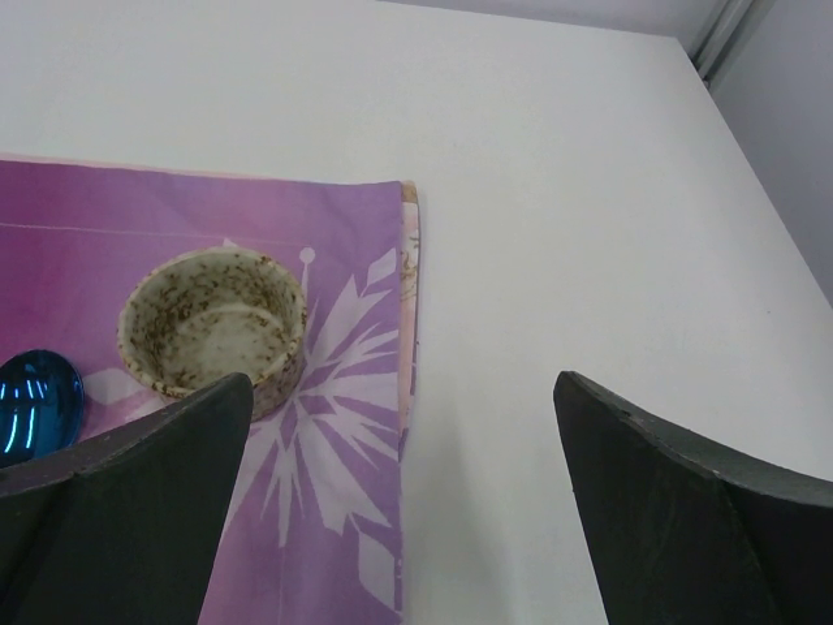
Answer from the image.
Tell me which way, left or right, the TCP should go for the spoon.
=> Left for the spoon.
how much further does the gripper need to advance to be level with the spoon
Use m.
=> About 0.022 m along the axis.
